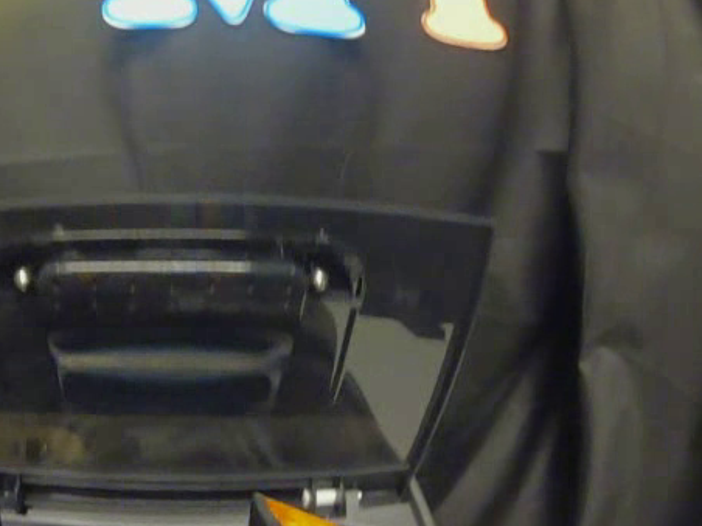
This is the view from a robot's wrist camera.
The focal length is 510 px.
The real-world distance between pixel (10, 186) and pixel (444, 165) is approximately 62.4 cm.
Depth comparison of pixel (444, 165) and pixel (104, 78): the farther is pixel (444, 165).
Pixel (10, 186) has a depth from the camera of 53.9 cm.
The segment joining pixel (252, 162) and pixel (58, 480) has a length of 49.8 cm.
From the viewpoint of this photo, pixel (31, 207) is 20.4 cm away.
